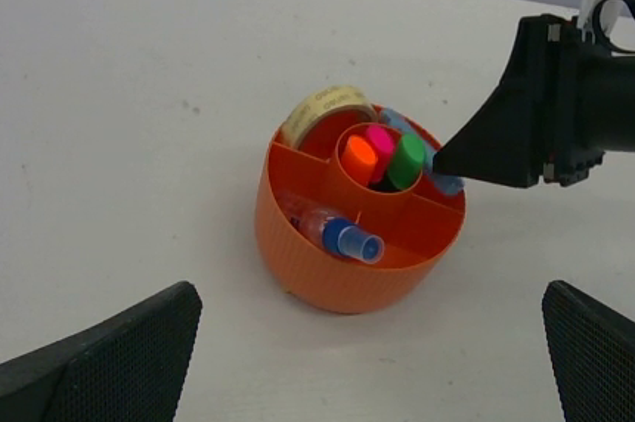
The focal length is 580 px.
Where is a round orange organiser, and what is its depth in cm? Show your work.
Position in the image: (418, 222)
Edges: (273, 139), (417, 283)
Apparent size = sqrt((417 - 273)^2 + (283 - 139)^2) = 204 px
True size ≈ 14.1 cm
Distance = focal length * true size / apparent size = 580 * 14.1 / 204 = 40.1 cm
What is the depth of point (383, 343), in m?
0.449
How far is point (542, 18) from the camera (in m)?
0.326
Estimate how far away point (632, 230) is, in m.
0.612
